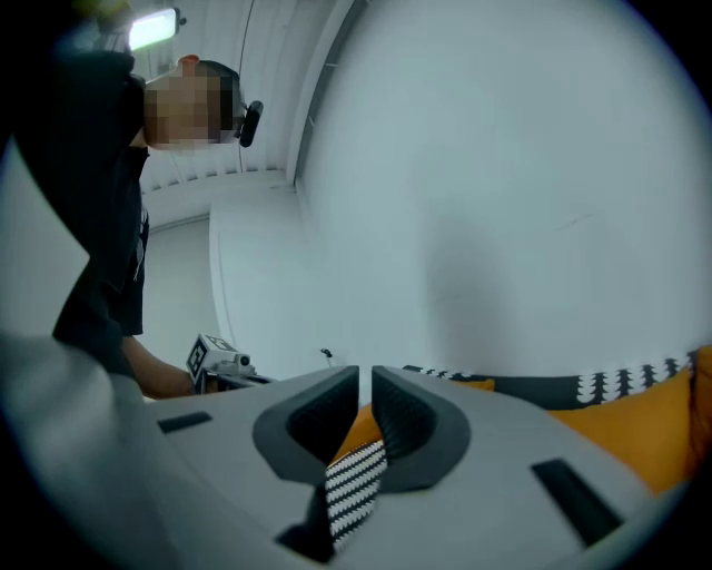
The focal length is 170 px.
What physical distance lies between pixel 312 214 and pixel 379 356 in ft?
4.791

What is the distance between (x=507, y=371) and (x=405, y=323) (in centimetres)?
46.7

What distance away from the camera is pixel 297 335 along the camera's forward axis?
1.504 metres

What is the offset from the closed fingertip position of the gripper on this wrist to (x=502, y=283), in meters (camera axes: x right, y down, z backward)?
(0.408, -0.055, -0.295)

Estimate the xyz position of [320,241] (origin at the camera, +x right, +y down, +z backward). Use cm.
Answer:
(-36.7, -39.1, -149.6)

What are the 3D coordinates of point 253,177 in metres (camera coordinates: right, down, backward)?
(-1.284, -1.264, -1.616)

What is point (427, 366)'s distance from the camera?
0.687 meters

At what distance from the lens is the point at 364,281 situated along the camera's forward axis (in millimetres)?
1019

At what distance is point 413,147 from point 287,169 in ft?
5.542

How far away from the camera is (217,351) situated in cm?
20.8

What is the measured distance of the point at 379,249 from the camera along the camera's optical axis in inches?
33.82

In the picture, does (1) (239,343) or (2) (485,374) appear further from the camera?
(1) (239,343)

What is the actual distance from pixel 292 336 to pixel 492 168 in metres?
1.727

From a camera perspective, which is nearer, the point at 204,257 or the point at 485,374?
the point at 485,374

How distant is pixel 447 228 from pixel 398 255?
0.264m

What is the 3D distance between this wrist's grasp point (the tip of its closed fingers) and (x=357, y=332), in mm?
1123

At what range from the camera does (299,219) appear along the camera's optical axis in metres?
1.827

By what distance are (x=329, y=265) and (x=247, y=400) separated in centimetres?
139.4

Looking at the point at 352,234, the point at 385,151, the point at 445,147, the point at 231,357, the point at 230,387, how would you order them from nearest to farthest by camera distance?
the point at 230,387 < the point at 231,357 < the point at 445,147 < the point at 385,151 < the point at 352,234

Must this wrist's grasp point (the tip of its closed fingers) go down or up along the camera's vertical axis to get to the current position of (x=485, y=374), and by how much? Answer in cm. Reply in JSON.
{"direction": "down", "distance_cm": 25.3}

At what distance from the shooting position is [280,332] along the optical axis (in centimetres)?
145.1

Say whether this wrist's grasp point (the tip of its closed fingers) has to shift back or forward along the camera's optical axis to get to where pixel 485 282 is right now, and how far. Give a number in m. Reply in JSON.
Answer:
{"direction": "forward", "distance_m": 0.339}

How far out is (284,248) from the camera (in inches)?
65.68

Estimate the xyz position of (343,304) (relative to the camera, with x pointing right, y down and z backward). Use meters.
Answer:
(-0.141, 0.161, -1.311)

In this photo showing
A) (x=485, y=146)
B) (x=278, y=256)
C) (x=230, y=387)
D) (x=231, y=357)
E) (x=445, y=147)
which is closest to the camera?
(x=230, y=387)

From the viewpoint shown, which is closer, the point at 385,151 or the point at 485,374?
the point at 485,374

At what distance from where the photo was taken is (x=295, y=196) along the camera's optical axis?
1887 mm
